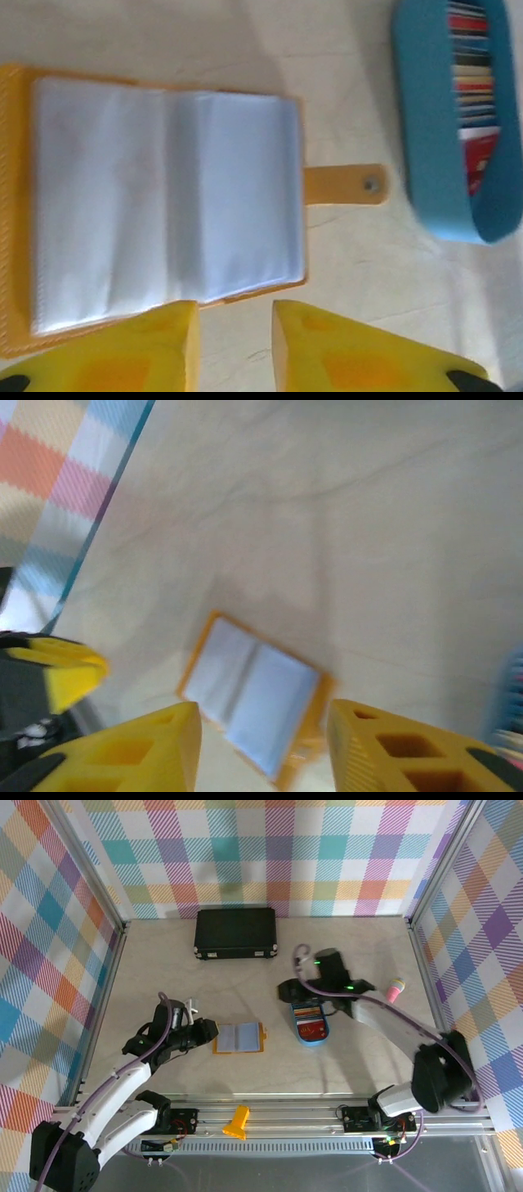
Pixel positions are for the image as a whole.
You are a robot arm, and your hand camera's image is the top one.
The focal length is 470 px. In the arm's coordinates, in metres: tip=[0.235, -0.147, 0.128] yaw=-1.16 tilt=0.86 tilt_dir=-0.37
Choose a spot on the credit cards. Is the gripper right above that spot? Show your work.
Credit cards: at (469, 75)
Going straight down, the gripper lands at: (53, 268)
Error right in the picture ~ 0.287 m
Error up in the picture ~ 0.116 m
Picture right, in the arm's axes = (cos(yaw), sin(yaw)) = (cos(-1.16), sin(-1.16)) = (0.399, -0.917)
Picture up, in the arm's axes = (-sin(yaw), cos(yaw)) = (0.917, 0.399)
Move = error right * picture right + error up * picture up = 0.287 * (0.399, -0.917) + 0.116 * (0.917, 0.399) = (0.221, -0.217) m
Goal = tip + move = (0.235, -0.147) + (0.221, -0.217) = (0.456, -0.364) m
Length of the move = sqrt(0.221**2 + (-0.217)**2) = 0.310 m
Lined up (within 0.02 m)? 0.310 >= 0.02, so no
